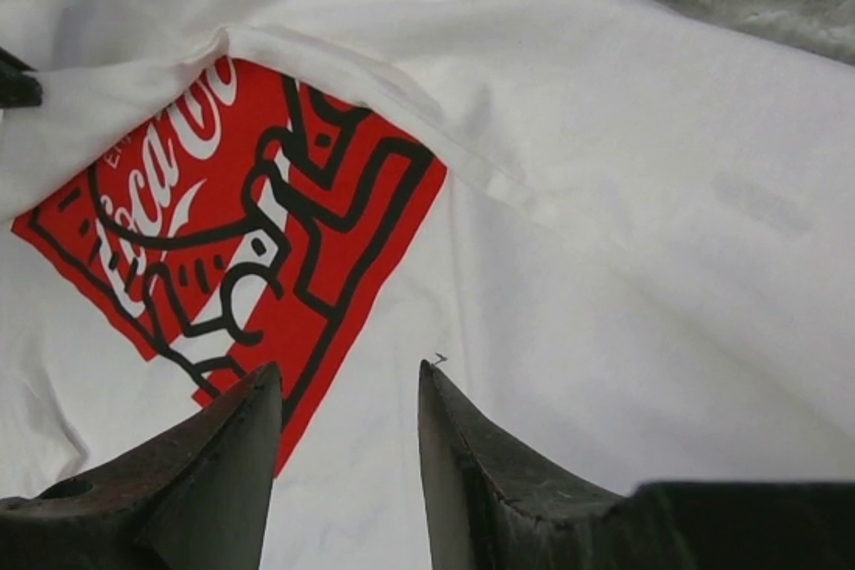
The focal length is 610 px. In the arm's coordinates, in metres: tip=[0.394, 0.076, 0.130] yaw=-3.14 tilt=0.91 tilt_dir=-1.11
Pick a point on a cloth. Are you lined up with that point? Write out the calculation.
Cloth: at (617, 240)
Where the gripper would land if lowered vertically: (500, 328)
Error right in the image ≈ 0.044 m
Error up in the image ≈ 0.035 m
Image right, in the arm's axes = (cos(yaw), sin(yaw)) = (cos(-3.14), sin(-3.14)) = (-1.000, -0.002)
Image up, in the arm's axes = (-sin(yaw), cos(yaw)) = (0.002, -1.000)
Move = error right * image right + error up * image up = 0.044 * (-1.000, -0.002) + 0.035 * (0.002, -1.000) = (-0.044, -0.035) m
Target = tip + move = (0.394, 0.076) + (-0.044, -0.035) = (0.350, 0.041) m
Length of the move = sqrt((-0.044)^2 + (-0.035)^2) = 0.056 m
Lined up (within 0.02 m)? 0.056 >= 0.02, so no
